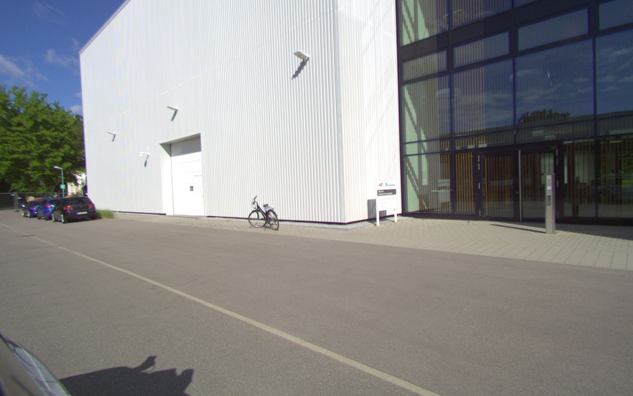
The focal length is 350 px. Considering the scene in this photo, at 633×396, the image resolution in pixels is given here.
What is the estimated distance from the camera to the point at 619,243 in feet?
24.3

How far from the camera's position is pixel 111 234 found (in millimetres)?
14093

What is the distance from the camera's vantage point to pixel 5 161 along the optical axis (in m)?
41.4

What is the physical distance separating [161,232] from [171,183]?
916 cm

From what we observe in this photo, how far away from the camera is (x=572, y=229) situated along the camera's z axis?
963cm

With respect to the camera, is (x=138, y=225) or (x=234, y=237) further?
(x=138, y=225)

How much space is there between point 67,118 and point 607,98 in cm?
5603

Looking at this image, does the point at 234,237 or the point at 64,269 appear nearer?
the point at 64,269

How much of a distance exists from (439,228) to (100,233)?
13650mm

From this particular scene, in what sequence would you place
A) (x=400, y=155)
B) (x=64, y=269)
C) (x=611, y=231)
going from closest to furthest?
(x=64, y=269)
(x=611, y=231)
(x=400, y=155)

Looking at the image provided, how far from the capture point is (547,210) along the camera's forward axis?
11.1m

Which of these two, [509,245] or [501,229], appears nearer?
[509,245]

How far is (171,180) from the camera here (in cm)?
2185

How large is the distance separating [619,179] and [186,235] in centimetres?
1364

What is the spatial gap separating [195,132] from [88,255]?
33.6 ft

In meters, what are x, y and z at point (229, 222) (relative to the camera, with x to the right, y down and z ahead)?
(-3.91, 1.07, 15.50)

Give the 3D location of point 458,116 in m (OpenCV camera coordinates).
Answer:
(5.23, -2.93, 12.85)

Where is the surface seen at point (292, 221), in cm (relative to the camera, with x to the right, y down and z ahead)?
(-93, 91, 1367)

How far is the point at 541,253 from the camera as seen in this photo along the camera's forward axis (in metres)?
6.72

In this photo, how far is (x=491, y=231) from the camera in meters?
9.84

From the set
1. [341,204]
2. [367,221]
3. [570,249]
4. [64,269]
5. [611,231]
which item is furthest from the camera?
[367,221]

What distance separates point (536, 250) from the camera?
7.07 meters

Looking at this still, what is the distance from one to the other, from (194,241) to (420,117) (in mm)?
9499
